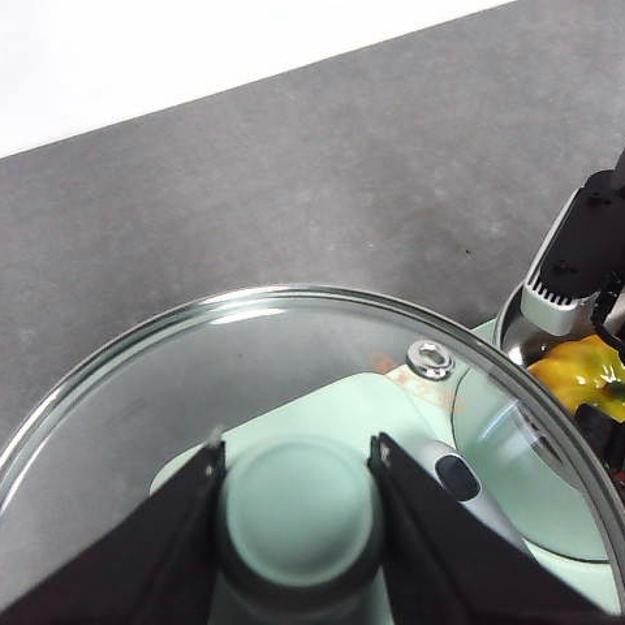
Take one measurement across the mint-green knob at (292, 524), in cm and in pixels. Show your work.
Actual span ≈ 2.7 cm
Opposite edges: (218, 524), (382, 524)
Span in pixels = 382 - 218 = 164 px
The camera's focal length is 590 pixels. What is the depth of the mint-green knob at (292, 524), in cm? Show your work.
Distance = focal length · actual span / span in pixels = 590 · 2.7 / 164 = 9.7 cm
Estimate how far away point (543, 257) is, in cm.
26.6
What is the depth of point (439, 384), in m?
0.161
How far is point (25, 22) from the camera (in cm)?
47.0
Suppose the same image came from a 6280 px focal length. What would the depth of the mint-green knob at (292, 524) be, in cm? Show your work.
Distance = focal length · actual span / span in pixels = 6280 · 2.7 / 164 = 103.4 cm
